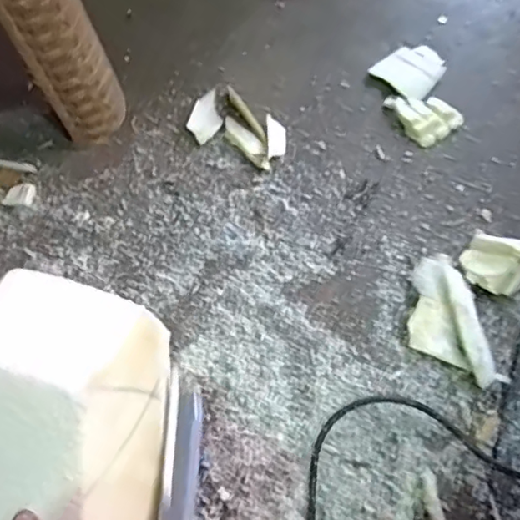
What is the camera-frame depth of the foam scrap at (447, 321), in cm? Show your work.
Edge pixels: (438, 254), (482, 388)
Physical span across the line of sight ≈ 12.9 cm
Span in the image = √((482 - 438)² + (388 - 254)²) = 141 px
Focal length ≈ 570 px
Depth = focal length × physical span / span in the image = 570 × 12.9 / 141 = 52.1 cm
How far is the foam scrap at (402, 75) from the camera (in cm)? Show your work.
Edge pixels: (377, 62), (427, 95)
Physical span across the line of sight ≈ 6.5 cm
Span in the image = √((427 - 377)² + (95 - 62)²) = 60 px
Depth = focal length × physical span / span in the image = 570 × 6.5 / 60 = 61.8 cm
